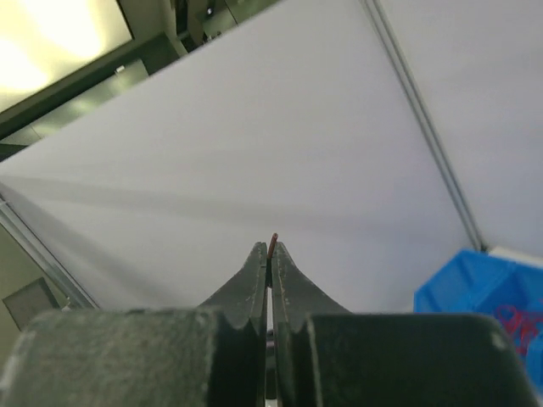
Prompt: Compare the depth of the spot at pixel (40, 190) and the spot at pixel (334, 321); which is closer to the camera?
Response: the spot at pixel (334, 321)

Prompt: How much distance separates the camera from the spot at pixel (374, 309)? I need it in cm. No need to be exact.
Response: 102 centimetres

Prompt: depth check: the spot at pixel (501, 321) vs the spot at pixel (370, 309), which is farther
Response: the spot at pixel (370, 309)

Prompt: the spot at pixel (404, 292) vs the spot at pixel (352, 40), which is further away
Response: the spot at pixel (404, 292)

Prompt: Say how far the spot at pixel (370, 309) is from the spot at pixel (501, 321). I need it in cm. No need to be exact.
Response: 34 centimetres

